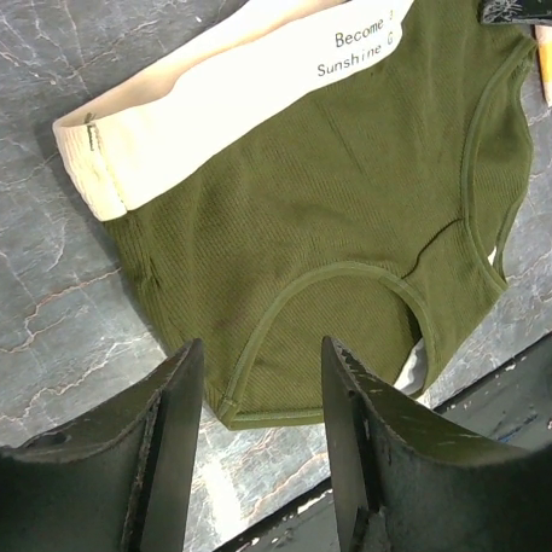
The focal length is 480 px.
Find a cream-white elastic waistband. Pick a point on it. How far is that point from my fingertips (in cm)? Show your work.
Where the fingertips would meet: at (261, 351), depth ≈ 14.9 cm
Cream-white elastic waistband: at (132, 144), depth ≈ 17.2 cm
Ahead = object depth − fingertip depth = 17.2 − 14.9 = 2.3 cm
Right of the fingertips ≈ -4.7 cm
Down from the fingertips ≈ -7.2 cm
Total distance = √(ahead² + right² + down²) = √(2.3² + (-4.7)² + (-7.2)²) = 8.9 cm
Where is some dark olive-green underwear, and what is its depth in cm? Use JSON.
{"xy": [349, 222], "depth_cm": 25.9}
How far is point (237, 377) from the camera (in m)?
0.233
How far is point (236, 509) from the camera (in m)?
0.253
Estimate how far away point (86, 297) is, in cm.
19.3
